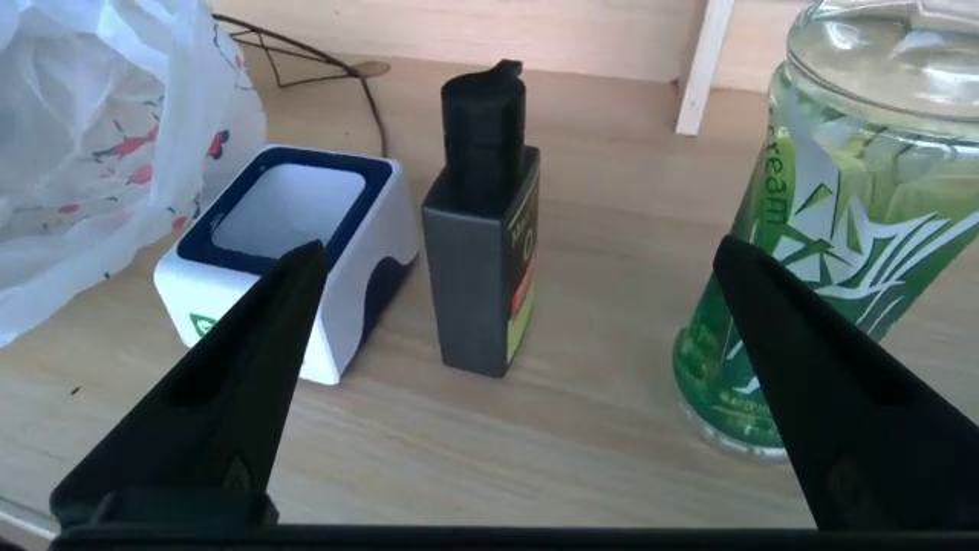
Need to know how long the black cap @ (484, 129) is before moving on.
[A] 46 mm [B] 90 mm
A

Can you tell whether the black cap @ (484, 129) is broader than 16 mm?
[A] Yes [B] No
A

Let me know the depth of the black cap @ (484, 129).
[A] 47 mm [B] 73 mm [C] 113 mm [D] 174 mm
D

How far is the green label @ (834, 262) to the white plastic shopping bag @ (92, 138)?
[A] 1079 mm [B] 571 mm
B

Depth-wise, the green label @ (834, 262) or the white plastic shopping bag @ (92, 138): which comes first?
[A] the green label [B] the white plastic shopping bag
A

